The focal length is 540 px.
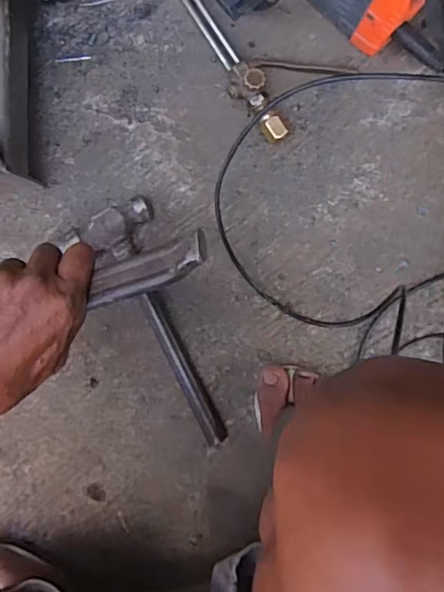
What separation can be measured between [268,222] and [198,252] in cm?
29.3

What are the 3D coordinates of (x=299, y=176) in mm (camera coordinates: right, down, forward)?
(84, -133, 586)

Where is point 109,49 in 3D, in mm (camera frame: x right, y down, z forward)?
(-130, -285, 582)

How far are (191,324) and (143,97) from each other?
0.855ft

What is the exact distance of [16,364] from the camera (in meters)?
0.33

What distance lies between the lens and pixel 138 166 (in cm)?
58.9

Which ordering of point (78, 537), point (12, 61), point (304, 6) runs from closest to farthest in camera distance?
point (12, 61)
point (304, 6)
point (78, 537)

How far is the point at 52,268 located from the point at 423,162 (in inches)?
16.65

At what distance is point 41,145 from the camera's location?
592mm

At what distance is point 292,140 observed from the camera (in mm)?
582

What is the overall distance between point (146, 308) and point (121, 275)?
0.24m

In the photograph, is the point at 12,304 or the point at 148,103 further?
the point at 148,103

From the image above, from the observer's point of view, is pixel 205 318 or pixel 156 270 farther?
pixel 205 318

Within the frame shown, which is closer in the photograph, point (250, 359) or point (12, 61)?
point (12, 61)

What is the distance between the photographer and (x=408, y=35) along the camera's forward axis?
0.53 metres

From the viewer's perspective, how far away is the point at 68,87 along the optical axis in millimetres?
585

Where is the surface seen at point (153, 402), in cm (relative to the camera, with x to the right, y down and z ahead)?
(-7.6, 11.1, 61.3)

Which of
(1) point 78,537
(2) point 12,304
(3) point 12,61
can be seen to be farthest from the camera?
(1) point 78,537

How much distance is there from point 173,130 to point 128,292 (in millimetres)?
302

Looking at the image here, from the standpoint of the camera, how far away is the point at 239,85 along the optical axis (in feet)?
1.83

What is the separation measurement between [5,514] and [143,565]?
0.523ft

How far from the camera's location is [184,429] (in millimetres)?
608

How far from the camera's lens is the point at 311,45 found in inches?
22.56
